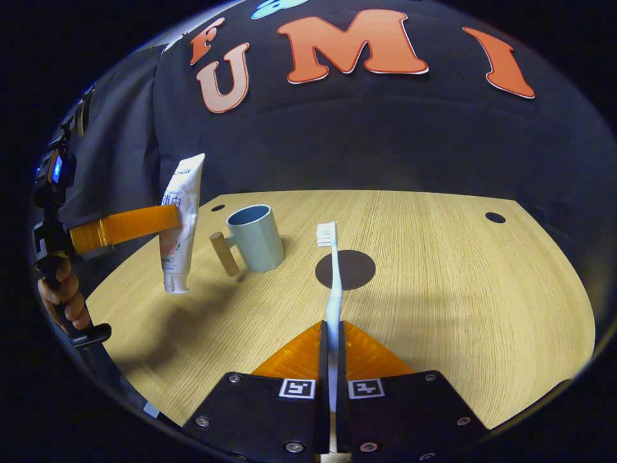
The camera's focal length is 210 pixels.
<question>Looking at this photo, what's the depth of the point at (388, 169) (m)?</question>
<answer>0.510 m.</answer>
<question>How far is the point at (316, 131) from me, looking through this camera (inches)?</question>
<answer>I'd say 20.5 in.</answer>
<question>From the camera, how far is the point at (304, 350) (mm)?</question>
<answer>Roughly 95 mm.</answer>
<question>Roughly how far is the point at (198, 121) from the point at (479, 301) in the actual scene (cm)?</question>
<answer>Somewhere around 102.3 cm.</answer>
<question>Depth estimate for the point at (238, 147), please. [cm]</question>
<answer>Looks like 67.6 cm.</answer>
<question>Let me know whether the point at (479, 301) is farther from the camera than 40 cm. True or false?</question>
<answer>false</answer>
